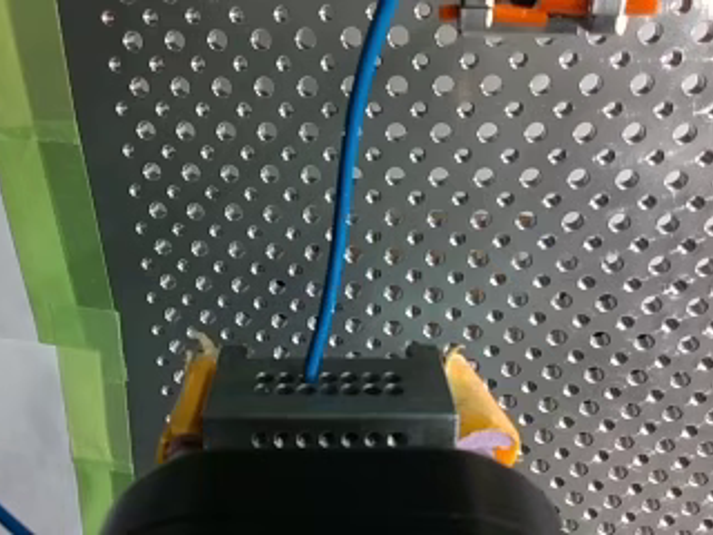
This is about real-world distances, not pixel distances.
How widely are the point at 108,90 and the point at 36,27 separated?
0.041 m

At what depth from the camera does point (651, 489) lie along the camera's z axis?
0.368m

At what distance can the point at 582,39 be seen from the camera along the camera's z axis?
11.10 inches

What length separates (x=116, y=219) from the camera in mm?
341

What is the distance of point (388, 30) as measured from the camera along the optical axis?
28.8cm

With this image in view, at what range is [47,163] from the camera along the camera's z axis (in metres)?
0.333

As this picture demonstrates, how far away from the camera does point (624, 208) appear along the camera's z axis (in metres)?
0.308

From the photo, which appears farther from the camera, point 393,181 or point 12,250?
point 12,250

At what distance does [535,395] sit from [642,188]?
117mm

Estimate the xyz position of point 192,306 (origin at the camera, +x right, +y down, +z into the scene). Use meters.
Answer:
(-0.088, 0.021, 0.356)

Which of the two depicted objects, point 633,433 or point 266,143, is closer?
point 266,143

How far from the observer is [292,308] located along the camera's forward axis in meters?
0.350

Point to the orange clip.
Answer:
(511,12)

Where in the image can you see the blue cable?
(344, 201)

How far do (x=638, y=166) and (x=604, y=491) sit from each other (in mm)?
181

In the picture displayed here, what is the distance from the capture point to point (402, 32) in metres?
0.289

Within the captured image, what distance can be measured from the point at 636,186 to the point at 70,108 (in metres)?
0.264

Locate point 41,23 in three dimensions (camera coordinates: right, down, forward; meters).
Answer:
(-0.145, -0.112, 0.305)

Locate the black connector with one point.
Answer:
[328,406]

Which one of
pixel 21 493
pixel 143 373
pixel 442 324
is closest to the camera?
pixel 442 324
